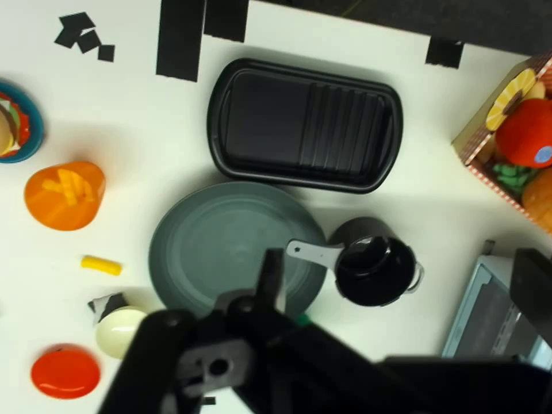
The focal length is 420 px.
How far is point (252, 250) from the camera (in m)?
0.63
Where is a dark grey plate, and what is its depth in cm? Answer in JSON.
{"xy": [215, 241], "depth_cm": 61.6}
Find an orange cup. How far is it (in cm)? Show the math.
Pixel: (48, 203)
Opposite edges: (62, 163), (68, 230)
Size in pixels = √((68 - 62)² + (230 - 163)²) = 67 px
Real size ≈ 8.1 cm
Depth = focal length × real size / size in pixels = 420 × 8.1 / 67 = 50.8 cm
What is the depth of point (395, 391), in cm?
7.5
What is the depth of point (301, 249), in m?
0.56
